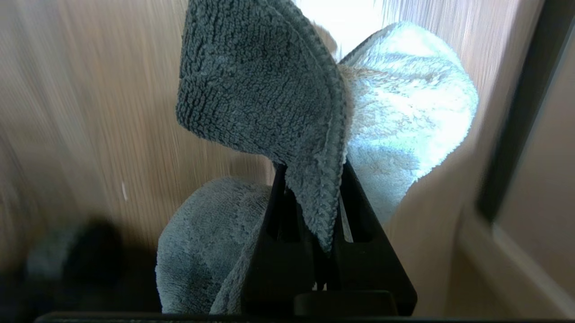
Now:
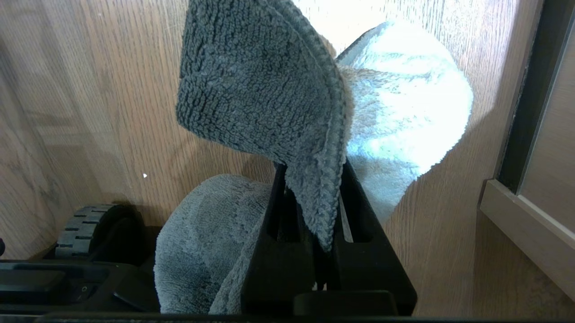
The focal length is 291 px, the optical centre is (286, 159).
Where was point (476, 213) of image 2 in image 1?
[457, 235]
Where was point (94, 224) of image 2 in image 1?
[68, 244]
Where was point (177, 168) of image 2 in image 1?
[159, 183]
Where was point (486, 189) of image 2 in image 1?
[468, 214]
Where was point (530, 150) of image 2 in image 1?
[512, 181]
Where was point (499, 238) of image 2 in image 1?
[477, 259]
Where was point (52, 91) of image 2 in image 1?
[24, 99]
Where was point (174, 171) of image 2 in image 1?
[156, 186]
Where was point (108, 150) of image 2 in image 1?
[85, 162]
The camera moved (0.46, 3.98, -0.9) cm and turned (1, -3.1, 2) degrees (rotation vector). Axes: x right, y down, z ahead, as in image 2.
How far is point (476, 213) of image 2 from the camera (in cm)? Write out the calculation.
Match in image 1: (457, 235)
Lens distortion: small
Corrected for the turn = (457, 235) rotated by (-1, 3.1, -2) degrees = (483, 237)
Parallax in y = 237 - 213 = 24 px
Pixels from centre = 237 - 159 = 78 px
Depth = (focal length · move down - pixels from centre · move ahead) / parallax = (291 · 3.98 - 78 · (-0.9)) / 24 = (1158.18 - (-70.2)) / 24 = 1228.38 / 24 = 51.2 cm
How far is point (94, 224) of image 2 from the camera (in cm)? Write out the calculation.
Match in image 1: (68, 244)
Lens distortion: small
Corrected for the turn = (68, 244) rotated by (-1, 3.1, -2) degrees = (94, 253)
Parallax in y = 253 - 224 = 29 px
Pixels from centre = 253 - 159 = 94 px
Depth = (focal length · move down - pixels from centre · move ahead) / parallax = (291 · 3.98 - 94 · (-0.9)) / 29 = (1158.18 - (-84.6)) / 29 = 1242.78 / 29 = 42.9 cm
